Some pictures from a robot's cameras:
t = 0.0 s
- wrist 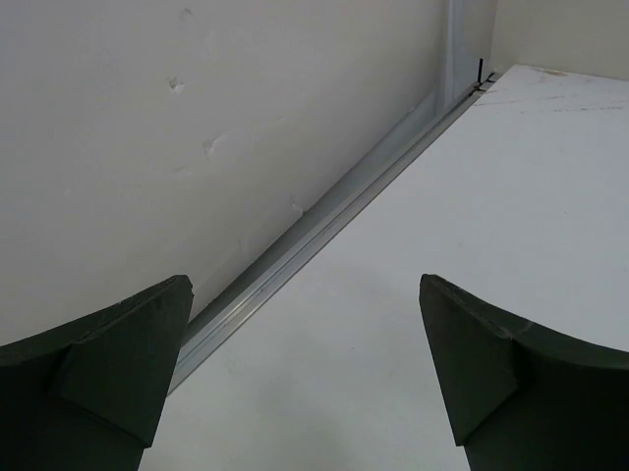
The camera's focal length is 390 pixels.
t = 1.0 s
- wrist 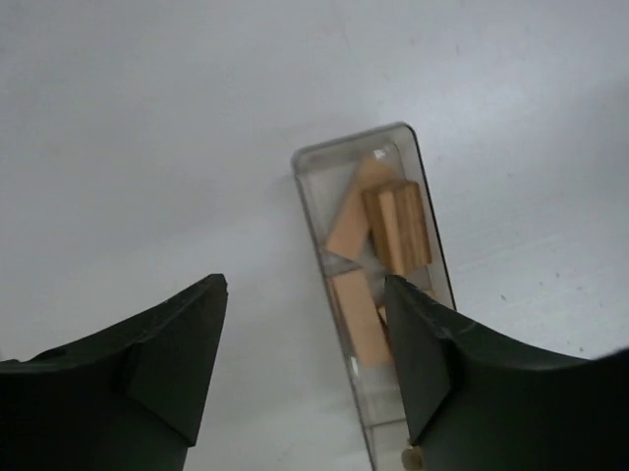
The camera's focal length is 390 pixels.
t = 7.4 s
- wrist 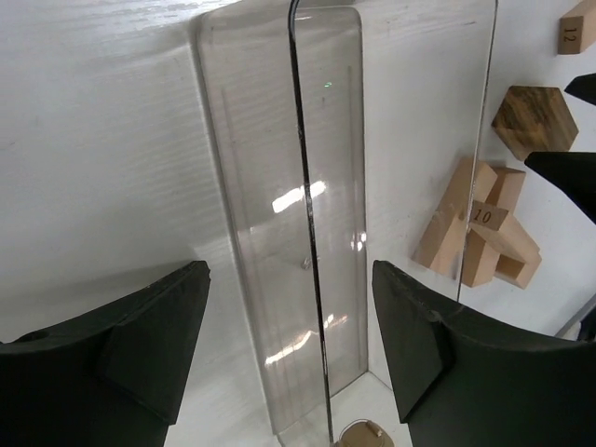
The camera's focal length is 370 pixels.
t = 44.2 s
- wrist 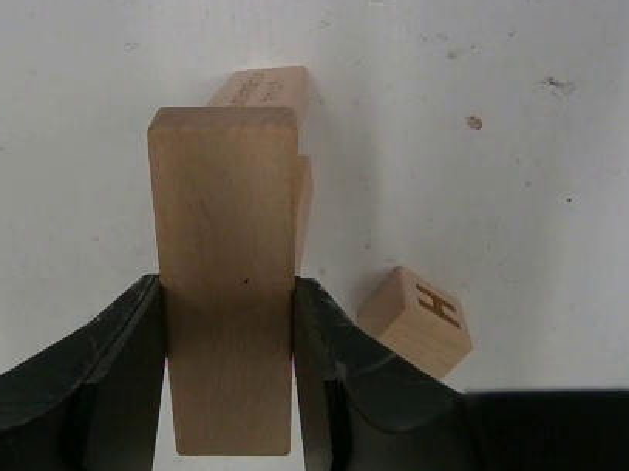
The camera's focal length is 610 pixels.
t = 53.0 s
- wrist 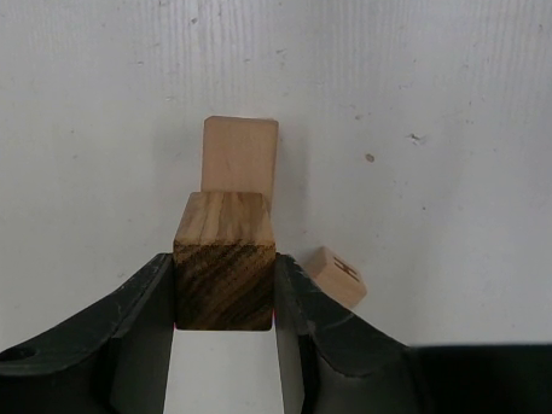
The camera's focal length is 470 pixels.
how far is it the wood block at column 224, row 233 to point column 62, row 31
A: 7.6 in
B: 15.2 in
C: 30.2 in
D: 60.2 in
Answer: A: 7.6 in
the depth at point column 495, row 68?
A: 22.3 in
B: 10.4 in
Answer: B: 10.4 in
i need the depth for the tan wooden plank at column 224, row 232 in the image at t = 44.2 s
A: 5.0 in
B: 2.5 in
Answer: A: 5.0 in
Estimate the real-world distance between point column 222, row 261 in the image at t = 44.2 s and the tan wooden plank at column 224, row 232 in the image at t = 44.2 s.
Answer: 0.3 in
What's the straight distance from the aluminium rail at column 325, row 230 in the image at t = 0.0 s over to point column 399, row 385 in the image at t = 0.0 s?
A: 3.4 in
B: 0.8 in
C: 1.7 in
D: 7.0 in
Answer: D: 7.0 in
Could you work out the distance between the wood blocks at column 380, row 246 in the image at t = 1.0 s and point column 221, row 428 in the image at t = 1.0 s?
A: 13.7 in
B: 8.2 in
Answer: B: 8.2 in
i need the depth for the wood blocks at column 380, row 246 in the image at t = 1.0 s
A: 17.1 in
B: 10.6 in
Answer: B: 10.6 in
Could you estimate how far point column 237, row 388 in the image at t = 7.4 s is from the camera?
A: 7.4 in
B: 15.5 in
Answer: A: 7.4 in
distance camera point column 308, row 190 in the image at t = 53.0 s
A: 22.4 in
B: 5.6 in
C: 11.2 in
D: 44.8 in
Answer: C: 11.2 in
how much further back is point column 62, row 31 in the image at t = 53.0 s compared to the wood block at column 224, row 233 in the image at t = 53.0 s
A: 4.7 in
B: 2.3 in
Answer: A: 4.7 in
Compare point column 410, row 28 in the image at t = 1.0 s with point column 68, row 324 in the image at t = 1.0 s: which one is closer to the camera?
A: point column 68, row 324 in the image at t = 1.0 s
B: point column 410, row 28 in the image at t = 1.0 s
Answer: B: point column 410, row 28 in the image at t = 1.0 s
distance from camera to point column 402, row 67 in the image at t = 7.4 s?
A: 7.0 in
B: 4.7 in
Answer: A: 7.0 in
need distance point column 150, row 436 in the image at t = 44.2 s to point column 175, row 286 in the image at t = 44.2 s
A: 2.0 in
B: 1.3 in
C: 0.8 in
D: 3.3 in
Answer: B: 1.3 in
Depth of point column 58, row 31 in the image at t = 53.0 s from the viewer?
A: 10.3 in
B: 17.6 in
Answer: A: 10.3 in
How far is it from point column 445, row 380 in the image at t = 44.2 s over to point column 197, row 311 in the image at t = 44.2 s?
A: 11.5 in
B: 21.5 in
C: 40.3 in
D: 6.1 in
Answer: D: 6.1 in
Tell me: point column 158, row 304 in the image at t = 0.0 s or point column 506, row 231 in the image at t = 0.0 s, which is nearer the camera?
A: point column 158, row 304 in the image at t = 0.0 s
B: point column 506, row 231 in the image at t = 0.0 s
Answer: A: point column 158, row 304 in the image at t = 0.0 s
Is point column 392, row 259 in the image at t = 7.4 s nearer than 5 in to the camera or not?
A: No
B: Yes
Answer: A: No
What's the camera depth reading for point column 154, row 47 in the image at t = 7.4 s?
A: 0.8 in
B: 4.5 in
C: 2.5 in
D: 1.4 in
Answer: B: 4.5 in
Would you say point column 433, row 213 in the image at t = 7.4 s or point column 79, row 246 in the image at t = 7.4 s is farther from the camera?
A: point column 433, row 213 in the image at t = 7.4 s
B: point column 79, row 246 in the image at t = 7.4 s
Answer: A: point column 433, row 213 in the image at t = 7.4 s
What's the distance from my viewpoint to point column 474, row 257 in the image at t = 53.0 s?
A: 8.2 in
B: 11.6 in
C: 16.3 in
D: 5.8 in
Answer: B: 11.6 in
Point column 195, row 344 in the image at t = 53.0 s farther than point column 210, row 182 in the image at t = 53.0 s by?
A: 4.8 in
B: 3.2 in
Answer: A: 4.8 in
